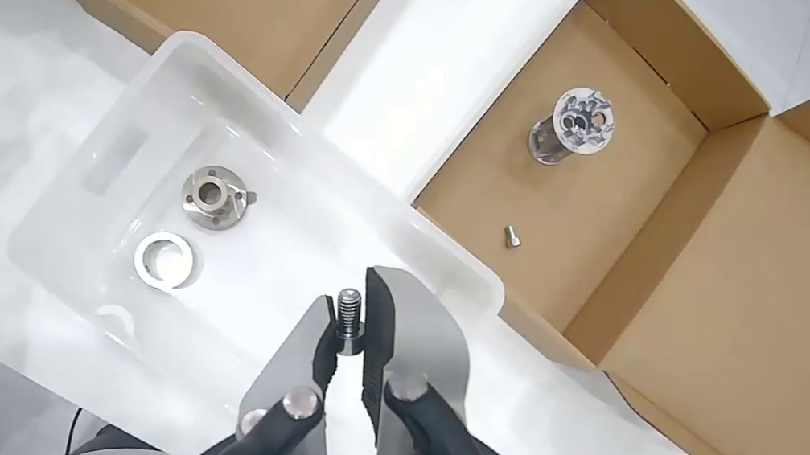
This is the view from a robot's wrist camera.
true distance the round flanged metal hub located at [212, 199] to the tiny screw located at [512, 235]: 28.3 cm.
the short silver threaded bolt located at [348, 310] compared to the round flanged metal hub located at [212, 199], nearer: The short silver threaded bolt.
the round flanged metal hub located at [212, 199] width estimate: 5.9 cm.
